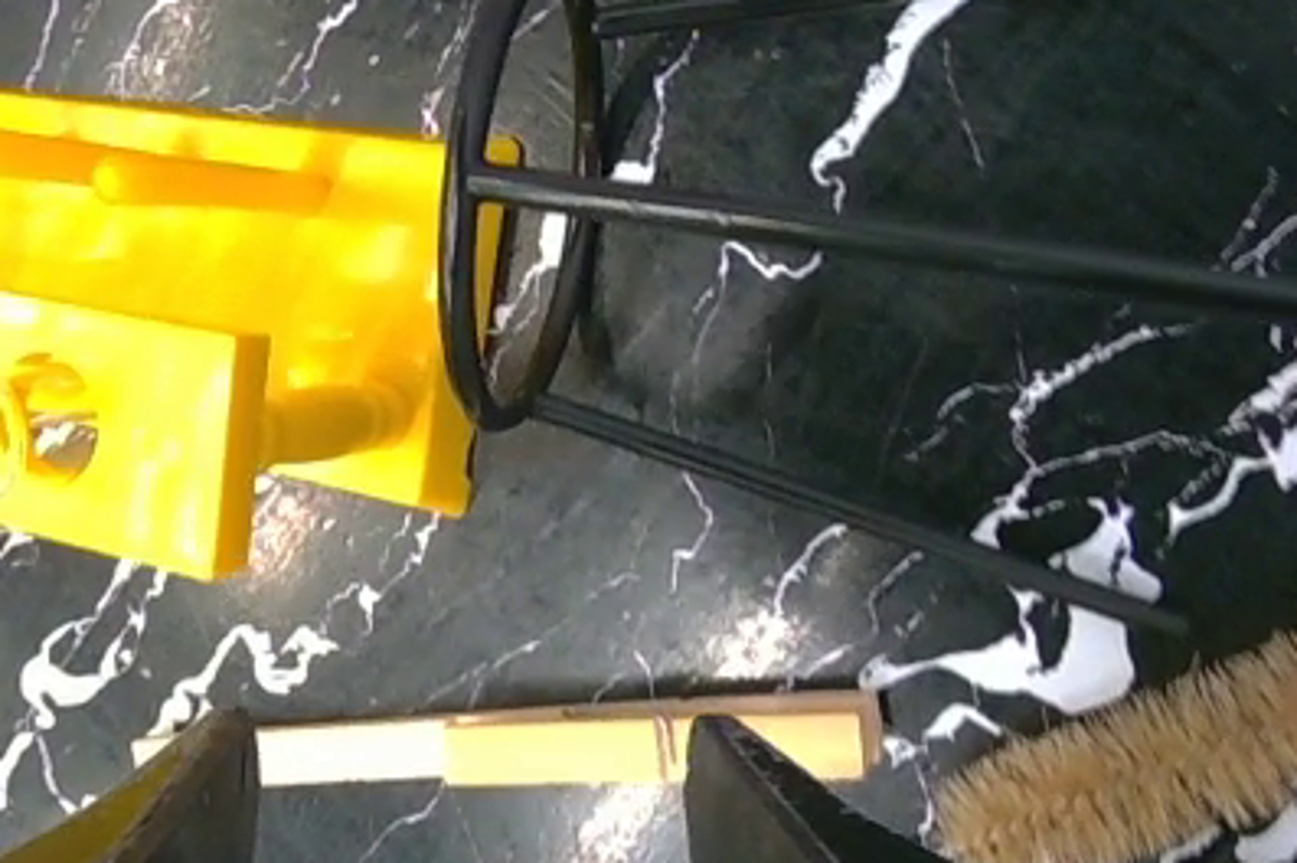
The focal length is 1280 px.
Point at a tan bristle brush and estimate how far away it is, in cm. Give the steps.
Location: (1207, 753)
Opposite edges: (1203, 670), (1267, 821)
Apparent size = sqrt((1267 - 1203)^2 + (821 - 670)^2) = 164 px
True size: about 2.7 cm
Depth = focal length * true size / apparent size = 1280 * 2.7 / 164 = 21.1 cm
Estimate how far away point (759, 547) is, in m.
0.258
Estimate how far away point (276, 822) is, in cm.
31.6
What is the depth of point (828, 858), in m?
0.097
